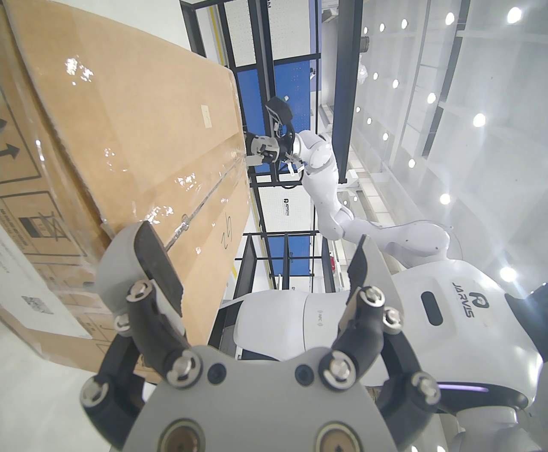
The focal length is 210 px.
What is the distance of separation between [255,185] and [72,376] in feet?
3.35

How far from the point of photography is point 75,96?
0.07m

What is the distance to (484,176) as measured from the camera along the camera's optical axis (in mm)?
3385

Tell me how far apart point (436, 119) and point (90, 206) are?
5.92 m

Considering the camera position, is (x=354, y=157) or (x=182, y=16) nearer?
(x=182, y=16)

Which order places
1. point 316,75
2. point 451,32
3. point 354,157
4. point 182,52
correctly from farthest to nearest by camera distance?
1. point 354,157
2. point 451,32
3. point 316,75
4. point 182,52

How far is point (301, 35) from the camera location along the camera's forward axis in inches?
84.97

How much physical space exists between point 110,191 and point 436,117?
5906mm

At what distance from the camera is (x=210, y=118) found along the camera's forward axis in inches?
8.26

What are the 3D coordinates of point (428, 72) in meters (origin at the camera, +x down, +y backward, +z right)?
(-3.267, -3.913, 3.451)

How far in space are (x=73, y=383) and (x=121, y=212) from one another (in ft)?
0.81

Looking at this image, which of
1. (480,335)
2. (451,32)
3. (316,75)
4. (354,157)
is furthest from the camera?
(354,157)

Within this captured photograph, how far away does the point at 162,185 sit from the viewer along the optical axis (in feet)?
0.43

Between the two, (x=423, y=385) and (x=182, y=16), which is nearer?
(x=423, y=385)

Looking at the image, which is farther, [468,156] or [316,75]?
[468,156]

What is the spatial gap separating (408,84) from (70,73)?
635.8cm

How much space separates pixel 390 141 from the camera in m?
5.20

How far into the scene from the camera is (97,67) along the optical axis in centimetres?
8.2

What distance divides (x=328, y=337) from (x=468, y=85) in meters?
5.29

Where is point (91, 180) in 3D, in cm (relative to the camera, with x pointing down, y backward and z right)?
(-2.0, -8.0, -6.9)

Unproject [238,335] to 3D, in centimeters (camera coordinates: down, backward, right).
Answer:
(28.4, -54.6, -6.3)

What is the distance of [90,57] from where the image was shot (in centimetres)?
7.8

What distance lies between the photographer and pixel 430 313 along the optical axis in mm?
372
